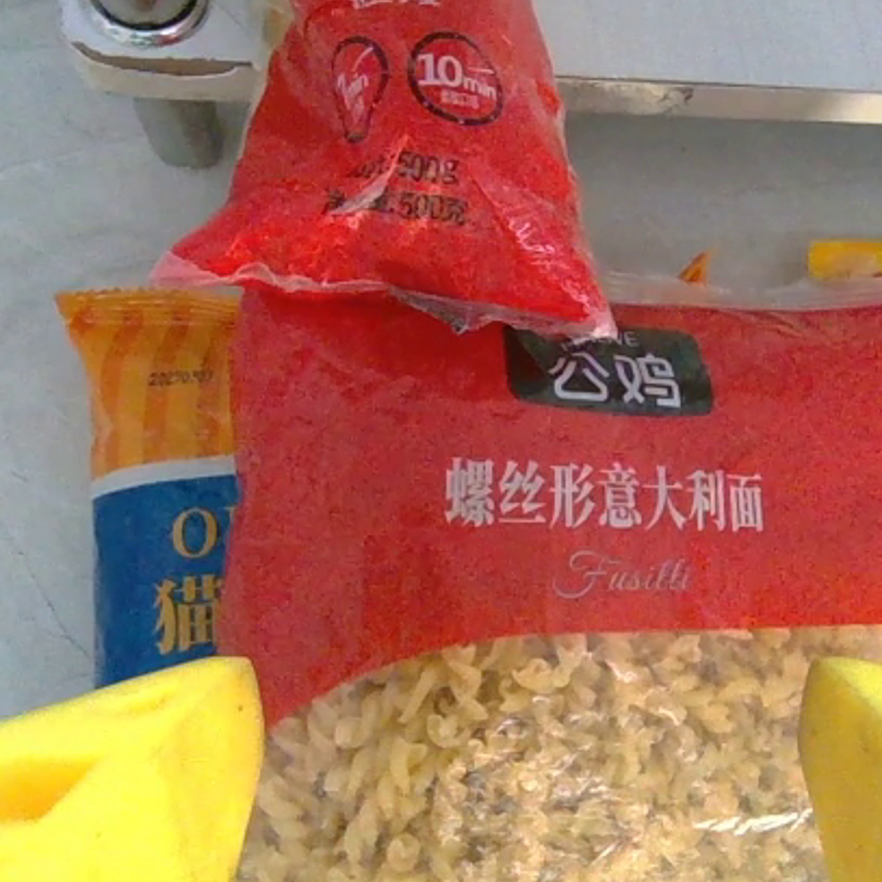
Query: The blue-and-orange bag @ (159, 512): how far in front of the fingers, along the direction the hand points? Measure in millimetres. A rough figure will do.
Result: 101 mm.
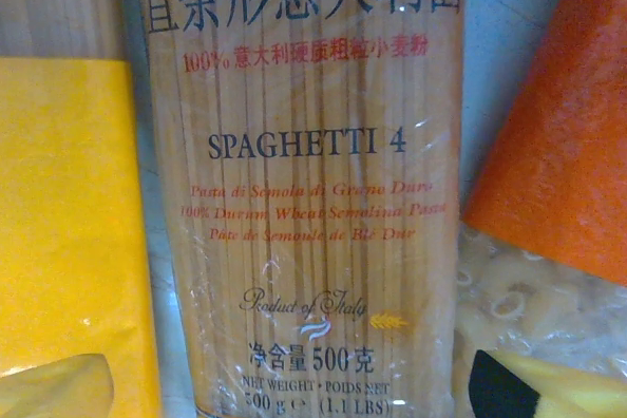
Query: The orange bag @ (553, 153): how far in front of the fingers, along the direction the hand points? Measure in millimetres. A rough figure will do.
Result: 32 mm.
